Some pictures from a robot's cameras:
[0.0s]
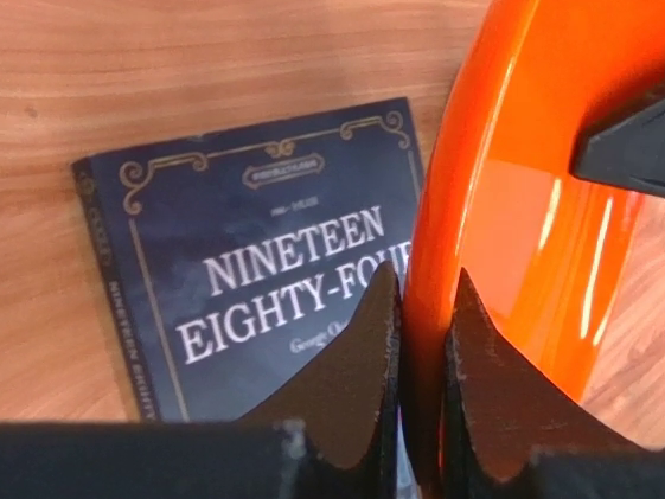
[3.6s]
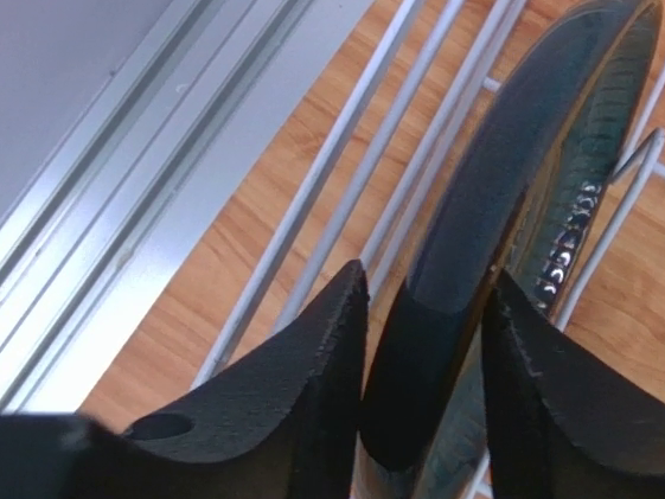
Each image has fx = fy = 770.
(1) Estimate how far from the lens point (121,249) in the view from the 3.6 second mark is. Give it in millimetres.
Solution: 275
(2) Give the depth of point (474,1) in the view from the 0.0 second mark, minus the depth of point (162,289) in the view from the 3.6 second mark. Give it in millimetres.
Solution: 177
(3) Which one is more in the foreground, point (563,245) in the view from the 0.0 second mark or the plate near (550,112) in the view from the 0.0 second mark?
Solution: plate near (550,112) in the view from the 0.0 second mark
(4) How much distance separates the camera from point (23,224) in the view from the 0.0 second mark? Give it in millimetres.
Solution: 258
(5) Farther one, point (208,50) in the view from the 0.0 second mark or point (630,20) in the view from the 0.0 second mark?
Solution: point (208,50) in the view from the 0.0 second mark
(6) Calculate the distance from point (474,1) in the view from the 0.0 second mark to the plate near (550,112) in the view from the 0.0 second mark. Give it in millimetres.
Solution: 276
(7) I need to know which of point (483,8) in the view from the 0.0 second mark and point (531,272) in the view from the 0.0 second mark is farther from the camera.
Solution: point (483,8) in the view from the 0.0 second mark
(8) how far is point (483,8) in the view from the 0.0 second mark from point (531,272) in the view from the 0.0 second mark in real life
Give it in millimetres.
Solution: 279
